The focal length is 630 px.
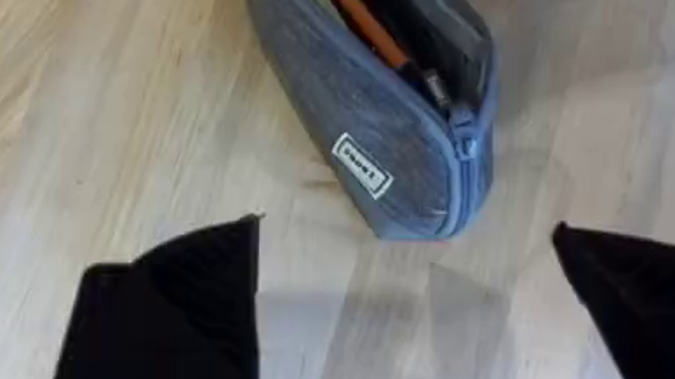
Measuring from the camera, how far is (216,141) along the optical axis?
0.391 m

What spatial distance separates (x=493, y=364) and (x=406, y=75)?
0.563 ft

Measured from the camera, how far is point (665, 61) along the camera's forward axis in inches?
16.50

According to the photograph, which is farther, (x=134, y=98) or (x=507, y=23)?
(x=507, y=23)

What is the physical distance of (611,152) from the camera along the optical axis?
1.326 ft

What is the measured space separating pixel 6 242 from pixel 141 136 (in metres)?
0.106

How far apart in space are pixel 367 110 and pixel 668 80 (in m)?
0.207

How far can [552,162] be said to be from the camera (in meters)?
0.400

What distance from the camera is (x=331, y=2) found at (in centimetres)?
38.5

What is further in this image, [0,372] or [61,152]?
[61,152]

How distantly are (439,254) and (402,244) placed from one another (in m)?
0.022

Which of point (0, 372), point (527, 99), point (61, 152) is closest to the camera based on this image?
point (0, 372)

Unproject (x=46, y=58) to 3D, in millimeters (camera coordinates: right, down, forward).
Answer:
(-190, -86, 396)

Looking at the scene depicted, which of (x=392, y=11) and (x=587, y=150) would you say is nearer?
(x=392, y=11)

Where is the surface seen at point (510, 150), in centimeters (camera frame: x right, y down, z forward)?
(10.4, -2.3, 40.0)

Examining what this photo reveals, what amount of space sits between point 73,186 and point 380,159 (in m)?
0.190

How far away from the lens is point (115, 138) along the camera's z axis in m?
0.387

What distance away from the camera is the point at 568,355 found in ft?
1.231

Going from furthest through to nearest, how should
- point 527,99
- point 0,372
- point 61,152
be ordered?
1. point 527,99
2. point 61,152
3. point 0,372

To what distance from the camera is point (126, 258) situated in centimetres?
37.2

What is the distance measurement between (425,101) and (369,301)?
0.128 metres

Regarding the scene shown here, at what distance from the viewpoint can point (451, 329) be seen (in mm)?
374

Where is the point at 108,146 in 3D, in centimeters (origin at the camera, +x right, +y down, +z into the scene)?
(-14.4, -2.7, 38.5)
